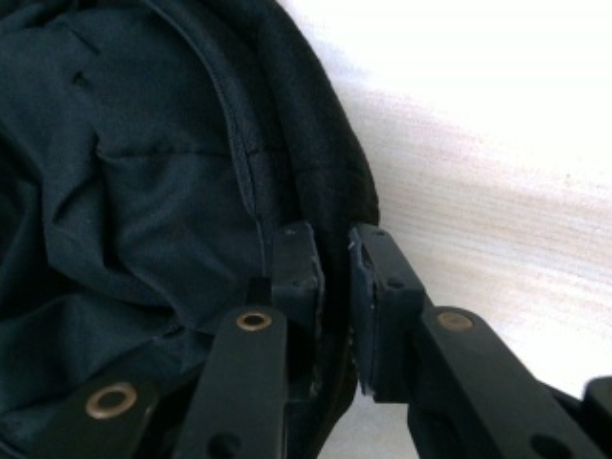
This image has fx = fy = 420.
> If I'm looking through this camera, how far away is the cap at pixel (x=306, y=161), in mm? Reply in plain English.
Maybe 115 millimeters.
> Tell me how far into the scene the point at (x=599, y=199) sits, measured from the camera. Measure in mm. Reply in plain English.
Approximately 140 millimeters.
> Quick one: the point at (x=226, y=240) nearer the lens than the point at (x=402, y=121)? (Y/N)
Y
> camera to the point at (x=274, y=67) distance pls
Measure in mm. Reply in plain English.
Close to 122 millimeters.
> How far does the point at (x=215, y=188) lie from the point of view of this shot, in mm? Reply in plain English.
It's about 132 millimeters away.
